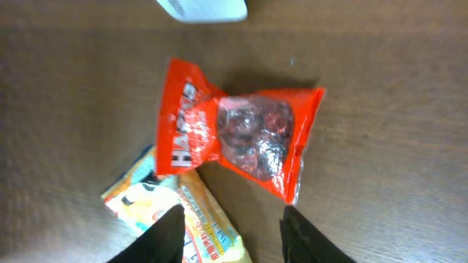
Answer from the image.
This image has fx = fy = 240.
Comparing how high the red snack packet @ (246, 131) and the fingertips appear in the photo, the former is higher.
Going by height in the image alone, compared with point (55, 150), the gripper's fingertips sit lower.
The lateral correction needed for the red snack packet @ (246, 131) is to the right.
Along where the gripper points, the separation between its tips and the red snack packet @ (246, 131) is 12.5 cm.
